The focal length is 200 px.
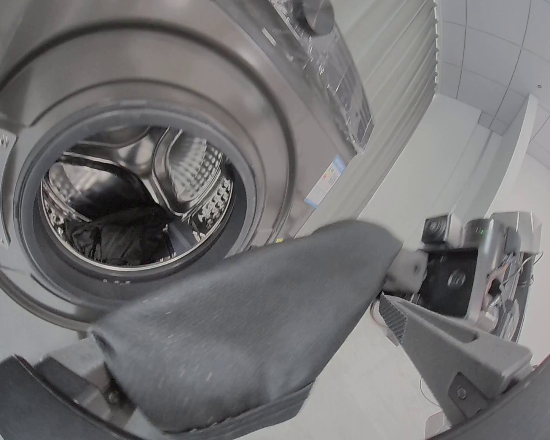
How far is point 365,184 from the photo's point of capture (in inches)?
77.48

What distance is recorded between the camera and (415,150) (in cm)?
206.2

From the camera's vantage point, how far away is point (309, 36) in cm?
16.3

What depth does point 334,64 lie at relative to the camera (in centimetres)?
21.3

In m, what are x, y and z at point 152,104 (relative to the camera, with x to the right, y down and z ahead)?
(-0.111, -0.101, 0.142)

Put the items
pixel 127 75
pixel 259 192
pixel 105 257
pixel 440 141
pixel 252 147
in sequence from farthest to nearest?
pixel 440 141, pixel 105 257, pixel 259 192, pixel 252 147, pixel 127 75

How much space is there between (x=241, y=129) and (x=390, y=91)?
5.459 feet

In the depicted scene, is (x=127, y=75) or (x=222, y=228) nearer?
(x=127, y=75)

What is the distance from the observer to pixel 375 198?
2.306 meters

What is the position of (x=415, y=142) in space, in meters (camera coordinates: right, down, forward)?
(1.805, -0.963, 2.064)

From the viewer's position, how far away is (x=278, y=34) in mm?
150

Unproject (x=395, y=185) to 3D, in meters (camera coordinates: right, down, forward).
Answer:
(1.500, -0.402, 2.176)

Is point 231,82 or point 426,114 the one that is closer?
point 231,82

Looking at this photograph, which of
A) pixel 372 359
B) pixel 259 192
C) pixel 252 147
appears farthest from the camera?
pixel 372 359

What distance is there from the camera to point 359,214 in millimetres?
2386

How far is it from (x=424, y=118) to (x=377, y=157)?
3.961ft

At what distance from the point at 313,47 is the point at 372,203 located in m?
2.446

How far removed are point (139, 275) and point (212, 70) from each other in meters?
0.356

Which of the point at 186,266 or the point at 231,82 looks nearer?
the point at 231,82

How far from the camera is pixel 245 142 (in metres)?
0.235

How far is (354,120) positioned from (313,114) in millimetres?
105

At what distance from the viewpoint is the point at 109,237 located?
38.1 cm

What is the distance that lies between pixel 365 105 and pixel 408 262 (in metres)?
0.321
